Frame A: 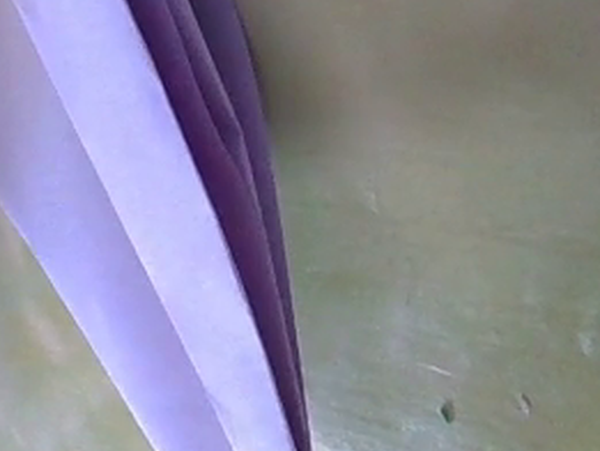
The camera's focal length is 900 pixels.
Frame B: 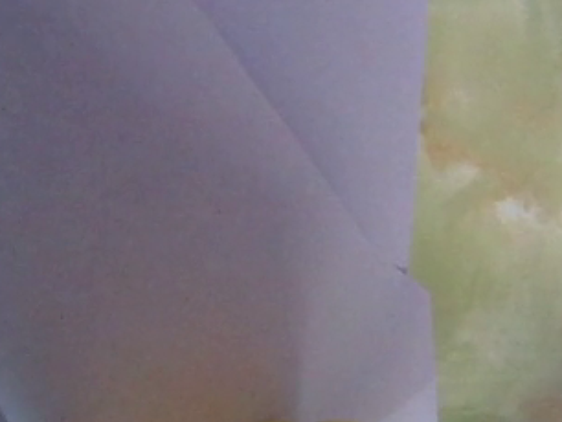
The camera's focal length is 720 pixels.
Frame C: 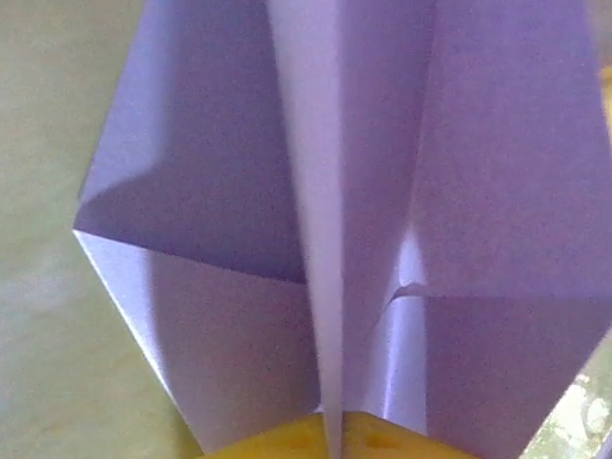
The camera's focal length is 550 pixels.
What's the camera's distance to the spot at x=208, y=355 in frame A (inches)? 5.1 in
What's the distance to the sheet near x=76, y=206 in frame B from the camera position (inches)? 2.8 in
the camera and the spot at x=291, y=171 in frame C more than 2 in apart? Yep
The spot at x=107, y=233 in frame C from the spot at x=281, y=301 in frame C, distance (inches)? 1.0 in
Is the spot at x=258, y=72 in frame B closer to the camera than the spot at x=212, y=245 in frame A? Yep
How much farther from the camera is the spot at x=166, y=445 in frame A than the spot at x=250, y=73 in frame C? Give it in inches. 3.4 in
